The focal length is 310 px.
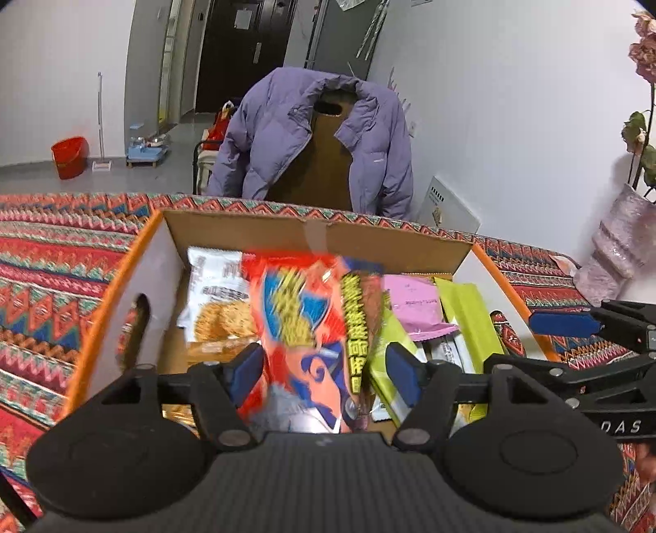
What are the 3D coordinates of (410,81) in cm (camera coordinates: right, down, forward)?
(51.3, -116.6, 155.1)

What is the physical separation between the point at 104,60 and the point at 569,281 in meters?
2.898

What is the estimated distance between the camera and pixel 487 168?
96.5 centimetres

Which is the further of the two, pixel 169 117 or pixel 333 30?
pixel 169 117

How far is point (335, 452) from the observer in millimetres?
55

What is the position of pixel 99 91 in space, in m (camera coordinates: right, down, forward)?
(-1.787, -1.437, 1.586)

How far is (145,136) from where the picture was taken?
7.534 feet

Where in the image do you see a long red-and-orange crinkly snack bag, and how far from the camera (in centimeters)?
[305,324], 17.3 centimeters

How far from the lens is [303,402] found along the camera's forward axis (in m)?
0.155

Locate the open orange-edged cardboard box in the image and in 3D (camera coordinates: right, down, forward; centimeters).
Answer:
[246,229], at (-7.2, -3.9, 26.7)

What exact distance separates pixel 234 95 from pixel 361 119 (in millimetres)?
3735

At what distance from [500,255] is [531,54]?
82.8 centimetres

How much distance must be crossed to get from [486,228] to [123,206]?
105.3 cm

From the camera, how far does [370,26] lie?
1.977 meters

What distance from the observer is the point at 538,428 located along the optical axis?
5.2 cm

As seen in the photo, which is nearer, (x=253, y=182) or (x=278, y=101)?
(x=278, y=101)

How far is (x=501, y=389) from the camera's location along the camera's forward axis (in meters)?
0.077

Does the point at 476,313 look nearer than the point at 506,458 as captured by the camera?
No

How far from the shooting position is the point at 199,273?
0.247m
